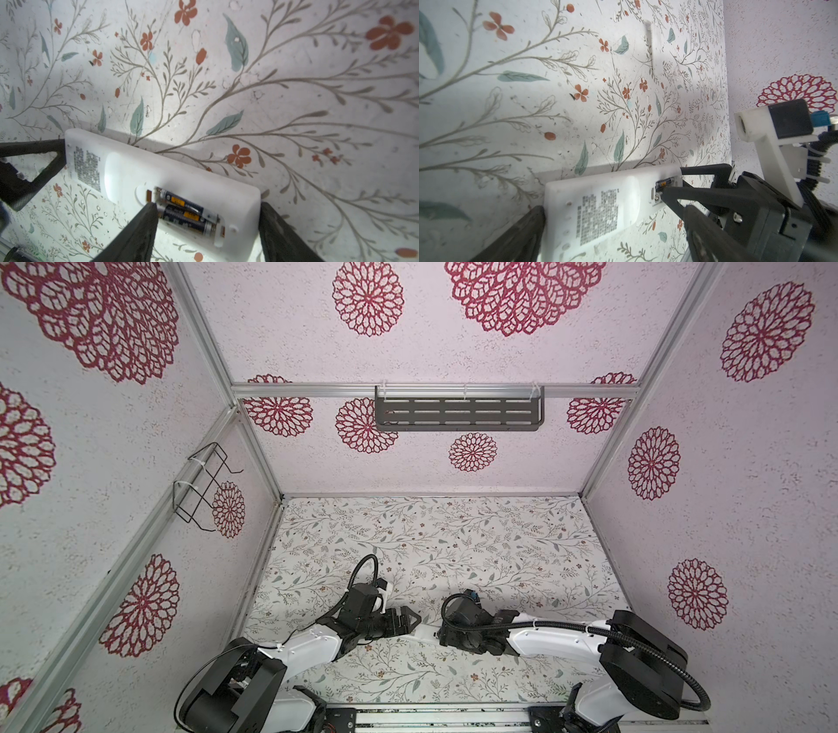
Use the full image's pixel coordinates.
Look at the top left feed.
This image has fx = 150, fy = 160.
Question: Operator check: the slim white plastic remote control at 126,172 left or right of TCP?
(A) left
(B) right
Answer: (A) left

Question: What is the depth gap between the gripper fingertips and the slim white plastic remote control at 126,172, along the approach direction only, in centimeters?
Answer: 2.2 centimeters

